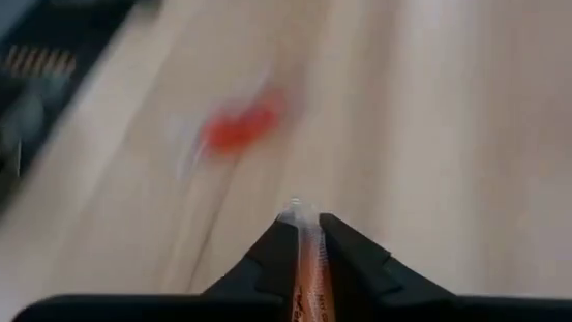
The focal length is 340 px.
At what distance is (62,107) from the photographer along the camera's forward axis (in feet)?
0.654

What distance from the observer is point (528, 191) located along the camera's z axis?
0.140m

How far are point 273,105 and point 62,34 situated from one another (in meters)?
0.181

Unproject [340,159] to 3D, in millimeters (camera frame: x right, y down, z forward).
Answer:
(25, 0, 157)

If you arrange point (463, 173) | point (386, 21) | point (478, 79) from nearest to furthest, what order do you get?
point (463, 173) < point (478, 79) < point (386, 21)

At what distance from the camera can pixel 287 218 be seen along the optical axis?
10.2 centimetres

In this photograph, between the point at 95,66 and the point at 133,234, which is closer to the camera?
the point at 133,234

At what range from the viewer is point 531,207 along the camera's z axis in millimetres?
136

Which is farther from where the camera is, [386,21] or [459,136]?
[386,21]

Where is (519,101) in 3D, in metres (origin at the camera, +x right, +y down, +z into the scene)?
(0.112, -0.028, 0.163)

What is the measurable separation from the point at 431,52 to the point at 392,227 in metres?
0.106

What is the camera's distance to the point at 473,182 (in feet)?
0.472

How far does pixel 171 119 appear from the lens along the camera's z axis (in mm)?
182

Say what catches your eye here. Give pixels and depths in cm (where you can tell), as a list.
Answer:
- red candy (240,126): 17.4 cm
- thin wrapper (304,273)

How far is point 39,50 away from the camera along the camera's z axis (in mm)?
234

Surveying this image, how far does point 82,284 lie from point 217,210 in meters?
0.065

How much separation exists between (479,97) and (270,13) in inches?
5.34

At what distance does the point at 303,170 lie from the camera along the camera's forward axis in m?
0.156
